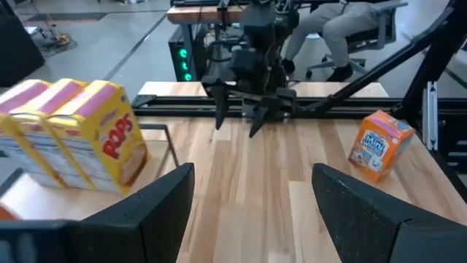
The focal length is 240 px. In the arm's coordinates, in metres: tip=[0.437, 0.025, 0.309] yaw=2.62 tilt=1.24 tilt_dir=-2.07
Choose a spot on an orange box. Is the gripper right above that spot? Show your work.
Orange box: at (381, 142)
Spot straight below the gripper: below the image
Offset right in the image: about 0.243 m
Offset up in the image: about 0.249 m
Image right, in the arm's axes = (cos(yaw), sin(yaw)) = (cos(2.62), sin(2.62)) = (-0.867, 0.498)
Image up, in the arm's axes = (-sin(yaw), cos(yaw)) = (-0.498, -0.867)
Move = offset right * image right + offset up * image up = 0.243 * (-0.867, 0.498) + 0.249 * (-0.498, -0.867) = (-0.335, -0.095) m
New position = tip + move = (0.437, 0.025) + (-0.335, -0.095) = (0.102, -0.070) m
Length of the move = sqrt((-0.335)^2 + (-0.095)^2) = 0.348 m
Lined up (within 0.02 m)? 0.348 >= 0.02, so no
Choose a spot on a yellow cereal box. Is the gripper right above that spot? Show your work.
Yellow cereal box: at (95, 124)
Spot straight below the gripper: below the image
Offset right in the image: about -0.157 m
Offset up in the image: about 0.119 m
Image right, in the arm's axes = (cos(yaw), sin(yaw)) = (cos(2.62), sin(2.62)) = (-0.867, 0.498)
Image up, in the arm's axes = (-sin(yaw), cos(yaw)) = (-0.498, -0.867)
Move = offset right * image right + offset up * image up = -0.157 * (-0.867, 0.498) + 0.119 * (-0.498, -0.867) = (0.077, -0.181) m
New position = tip + move = (0.437, 0.025) + (0.077, -0.181) = (0.514, -0.156) m
Length of the move = sqrt(0.077^2 + (-0.181)^2) = 0.197 m
Lined up (within 0.02 m)? 0.197 >= 0.02, so no
